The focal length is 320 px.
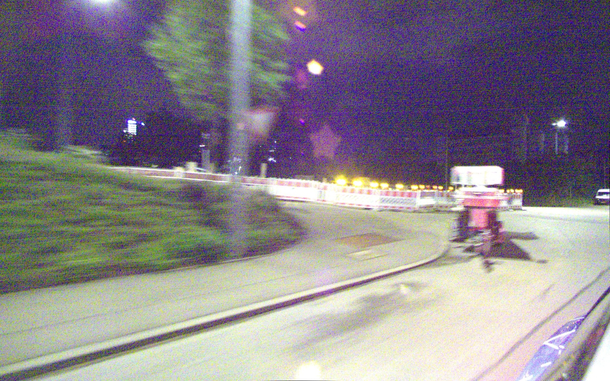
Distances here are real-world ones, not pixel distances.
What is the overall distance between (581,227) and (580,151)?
163 feet

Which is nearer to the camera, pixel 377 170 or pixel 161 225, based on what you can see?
pixel 161 225

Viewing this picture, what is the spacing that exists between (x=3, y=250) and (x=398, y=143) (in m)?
39.1

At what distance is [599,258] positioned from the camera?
6.73 metres

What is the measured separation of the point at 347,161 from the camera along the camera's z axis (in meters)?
47.8

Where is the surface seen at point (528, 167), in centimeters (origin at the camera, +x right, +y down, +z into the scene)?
(3065, -256, 4246)

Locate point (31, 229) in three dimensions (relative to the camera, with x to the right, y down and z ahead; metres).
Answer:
(-4.96, 0.76, 5.82)

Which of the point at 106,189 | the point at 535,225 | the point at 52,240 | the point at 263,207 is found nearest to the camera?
the point at 52,240

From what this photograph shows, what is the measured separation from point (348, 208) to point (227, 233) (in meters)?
7.61

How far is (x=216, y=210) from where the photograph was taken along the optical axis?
8583 millimetres

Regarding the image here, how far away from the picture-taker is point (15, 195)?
6.75 m

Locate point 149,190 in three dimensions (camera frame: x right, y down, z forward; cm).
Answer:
(-421, 9, 878)

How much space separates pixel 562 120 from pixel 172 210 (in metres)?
31.5

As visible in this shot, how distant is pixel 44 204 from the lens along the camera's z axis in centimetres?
662

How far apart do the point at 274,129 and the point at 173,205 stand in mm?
34112

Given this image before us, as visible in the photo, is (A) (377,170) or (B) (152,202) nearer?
(B) (152,202)

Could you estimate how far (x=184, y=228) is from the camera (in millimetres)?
7042

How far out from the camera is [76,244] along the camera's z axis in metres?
5.99

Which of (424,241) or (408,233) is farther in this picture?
(408,233)

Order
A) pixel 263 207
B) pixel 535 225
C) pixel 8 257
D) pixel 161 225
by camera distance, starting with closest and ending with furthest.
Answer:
pixel 8 257
pixel 161 225
pixel 263 207
pixel 535 225

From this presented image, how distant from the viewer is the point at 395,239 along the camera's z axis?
849 centimetres

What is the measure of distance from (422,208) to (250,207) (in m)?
10.9

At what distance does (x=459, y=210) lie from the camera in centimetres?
770
